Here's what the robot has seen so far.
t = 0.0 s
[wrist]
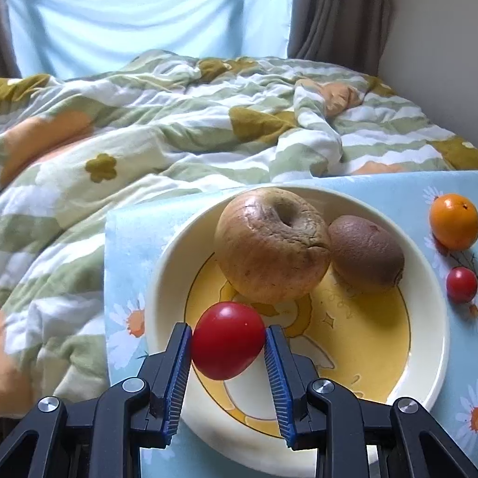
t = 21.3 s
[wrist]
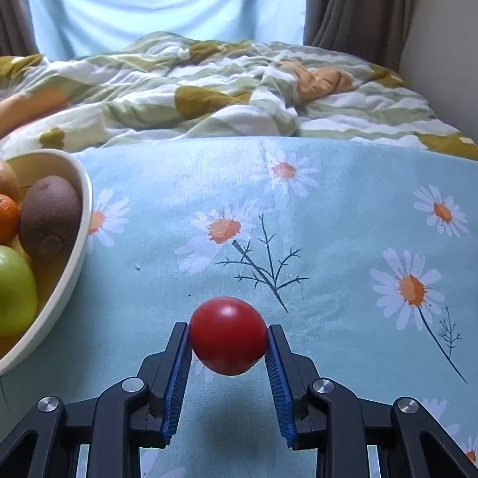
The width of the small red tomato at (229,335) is 1.2 in.
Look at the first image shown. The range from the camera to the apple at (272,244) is 5.6 in.
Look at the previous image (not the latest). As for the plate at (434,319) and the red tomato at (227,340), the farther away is the plate.
